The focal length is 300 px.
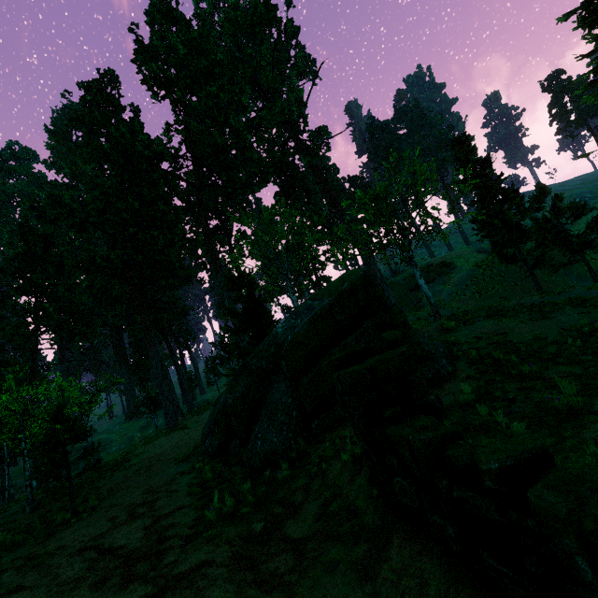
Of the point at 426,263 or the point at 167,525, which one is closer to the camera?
the point at 167,525

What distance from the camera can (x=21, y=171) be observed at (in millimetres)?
57375

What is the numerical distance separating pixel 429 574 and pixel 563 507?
2.06 meters

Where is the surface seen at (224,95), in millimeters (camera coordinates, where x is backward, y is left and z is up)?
(-28734, 7139, 19530)

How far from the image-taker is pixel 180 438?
15.6 metres

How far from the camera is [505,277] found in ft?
96.0

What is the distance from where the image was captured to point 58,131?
59781mm

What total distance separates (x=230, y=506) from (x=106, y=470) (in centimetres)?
1189

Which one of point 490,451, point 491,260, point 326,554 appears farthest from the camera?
point 491,260

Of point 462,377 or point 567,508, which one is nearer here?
point 567,508

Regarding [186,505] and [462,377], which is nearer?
[186,505]

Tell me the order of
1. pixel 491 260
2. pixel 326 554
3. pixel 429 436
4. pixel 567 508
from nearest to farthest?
1. pixel 567 508
2. pixel 429 436
3. pixel 326 554
4. pixel 491 260

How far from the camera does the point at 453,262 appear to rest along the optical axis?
4503cm

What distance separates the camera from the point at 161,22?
1234 inches

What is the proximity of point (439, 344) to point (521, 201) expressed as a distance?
2235 centimetres

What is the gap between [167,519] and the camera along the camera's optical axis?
6809mm

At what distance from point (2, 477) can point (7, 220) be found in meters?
47.3

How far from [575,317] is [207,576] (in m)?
13.4

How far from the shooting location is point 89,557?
6078mm

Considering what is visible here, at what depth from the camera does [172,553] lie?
5270mm

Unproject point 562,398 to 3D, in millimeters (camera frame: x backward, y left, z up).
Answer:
(-5184, -4560, -1725)

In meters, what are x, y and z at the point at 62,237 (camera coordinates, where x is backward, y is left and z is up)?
(-52.84, 41.86, 10.82)

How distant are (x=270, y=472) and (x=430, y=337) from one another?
27.3ft
